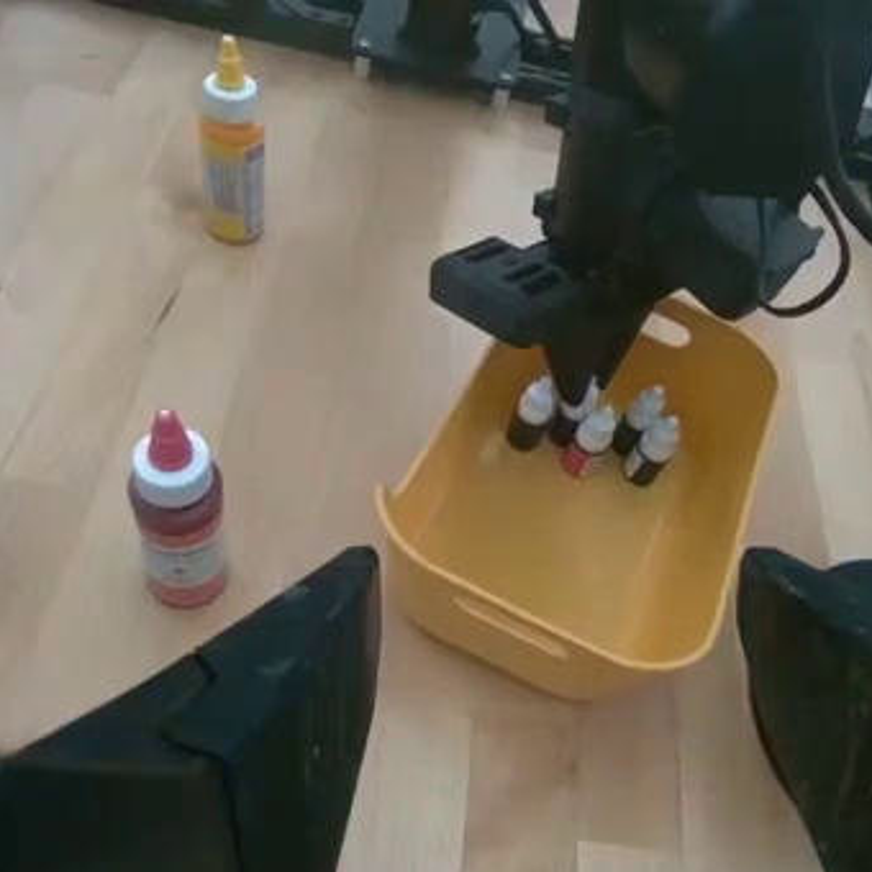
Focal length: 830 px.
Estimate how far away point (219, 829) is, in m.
0.059
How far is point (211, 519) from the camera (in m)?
0.318
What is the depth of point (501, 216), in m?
0.568
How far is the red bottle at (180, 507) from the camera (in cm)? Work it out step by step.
True span ≈ 3.1 cm
Endpoints: (135, 510), (222, 505)
Span in pixels = √((222 − 135)² + (510 − 505)²) = 87 px
Distance from the camera = focal length × true span / span in pixels = 830 × 3.1 / 87 = 29.6 cm
